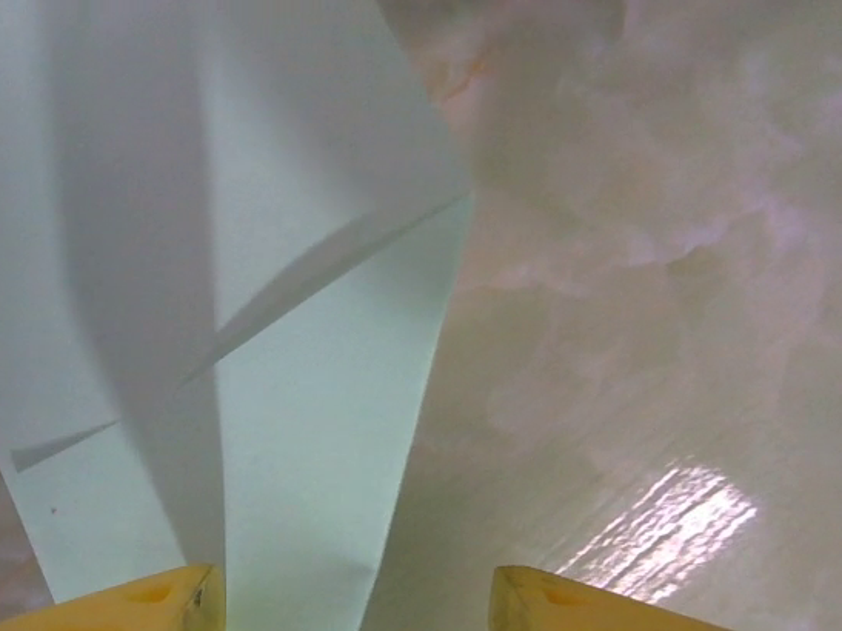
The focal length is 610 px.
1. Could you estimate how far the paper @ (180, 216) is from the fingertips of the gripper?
about 0.074m
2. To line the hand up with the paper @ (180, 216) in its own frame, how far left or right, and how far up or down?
0.036m left, 0.040m up
